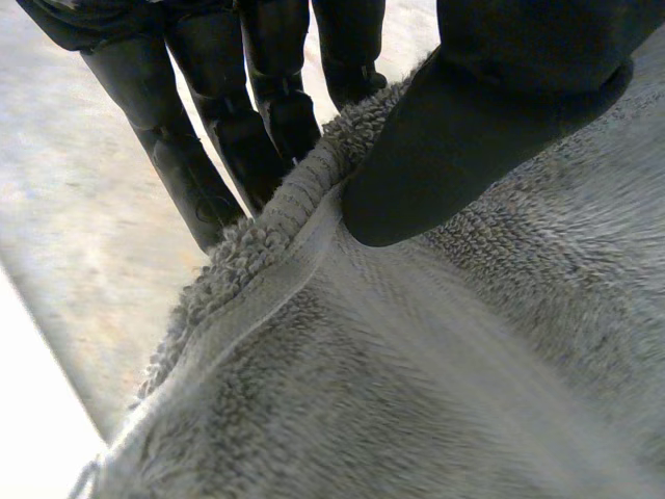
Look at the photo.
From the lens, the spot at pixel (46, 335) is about 0.554 metres away.
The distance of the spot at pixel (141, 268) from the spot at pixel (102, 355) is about 0.128 metres.
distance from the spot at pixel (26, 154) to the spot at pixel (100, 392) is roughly 0.396 metres
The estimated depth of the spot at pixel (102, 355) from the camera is 0.554 metres.
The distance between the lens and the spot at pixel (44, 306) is 0.568 metres.
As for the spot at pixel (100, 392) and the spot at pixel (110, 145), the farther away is the spot at pixel (110, 145).
